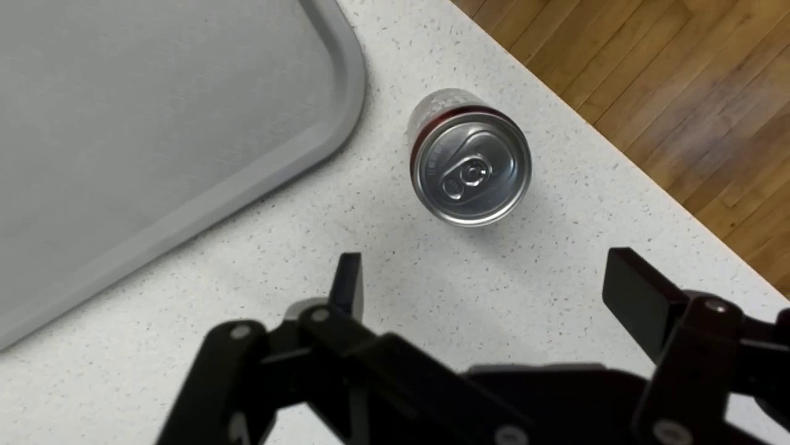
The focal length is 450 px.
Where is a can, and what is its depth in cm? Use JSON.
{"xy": [470, 164], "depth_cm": 20.0}
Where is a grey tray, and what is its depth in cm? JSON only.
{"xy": [179, 101], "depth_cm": 29.8}
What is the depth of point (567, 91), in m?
1.061
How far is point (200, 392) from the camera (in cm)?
8.9
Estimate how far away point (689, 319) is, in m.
0.112
